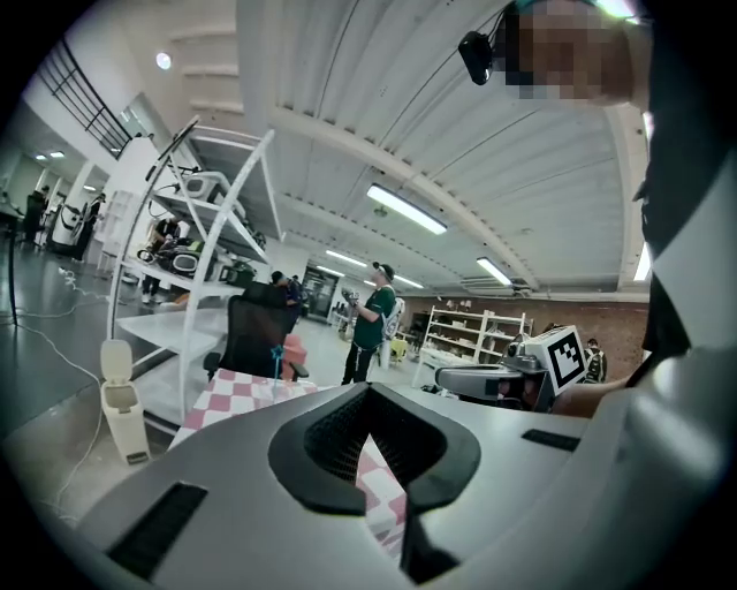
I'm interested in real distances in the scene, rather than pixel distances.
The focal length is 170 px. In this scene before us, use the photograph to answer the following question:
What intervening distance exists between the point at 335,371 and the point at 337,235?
10.628 ft

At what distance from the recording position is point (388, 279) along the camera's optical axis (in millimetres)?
1838

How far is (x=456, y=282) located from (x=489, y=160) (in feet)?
12.320

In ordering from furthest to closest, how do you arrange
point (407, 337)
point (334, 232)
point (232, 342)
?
point (407, 337), point (334, 232), point (232, 342)

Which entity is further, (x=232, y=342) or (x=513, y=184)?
(x=513, y=184)

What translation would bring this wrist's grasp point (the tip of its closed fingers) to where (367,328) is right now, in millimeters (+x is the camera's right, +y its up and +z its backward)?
(0, -277, -1631)

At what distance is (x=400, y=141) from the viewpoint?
1.445 m

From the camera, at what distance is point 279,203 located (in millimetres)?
3124

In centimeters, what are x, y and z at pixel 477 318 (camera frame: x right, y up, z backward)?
(293.9, -59.3, -417.3)

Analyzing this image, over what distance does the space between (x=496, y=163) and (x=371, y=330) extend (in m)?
2.173

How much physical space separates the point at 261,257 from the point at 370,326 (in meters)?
1.428

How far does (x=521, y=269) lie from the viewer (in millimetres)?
2789

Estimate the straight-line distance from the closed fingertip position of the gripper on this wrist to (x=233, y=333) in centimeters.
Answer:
141.2

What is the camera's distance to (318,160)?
6.537 feet

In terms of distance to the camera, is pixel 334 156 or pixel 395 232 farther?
pixel 395 232

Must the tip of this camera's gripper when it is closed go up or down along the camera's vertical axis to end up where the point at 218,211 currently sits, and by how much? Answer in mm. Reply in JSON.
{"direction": "up", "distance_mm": 503}

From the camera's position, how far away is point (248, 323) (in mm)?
1167

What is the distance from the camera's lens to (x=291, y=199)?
3068 millimetres

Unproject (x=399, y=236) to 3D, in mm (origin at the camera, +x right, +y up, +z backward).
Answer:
(691, 1296, -3624)

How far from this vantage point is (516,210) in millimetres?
1712

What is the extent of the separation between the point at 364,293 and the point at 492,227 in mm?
3941

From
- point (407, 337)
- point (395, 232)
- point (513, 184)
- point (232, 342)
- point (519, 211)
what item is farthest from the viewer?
point (407, 337)

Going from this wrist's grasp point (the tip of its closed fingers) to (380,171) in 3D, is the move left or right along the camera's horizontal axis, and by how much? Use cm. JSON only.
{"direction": "right", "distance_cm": 16.6}

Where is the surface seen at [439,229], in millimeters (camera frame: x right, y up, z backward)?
(1013, 936, -2252)

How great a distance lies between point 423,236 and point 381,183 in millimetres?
1483

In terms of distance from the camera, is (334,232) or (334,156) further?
(334,232)

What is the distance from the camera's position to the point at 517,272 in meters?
2.852
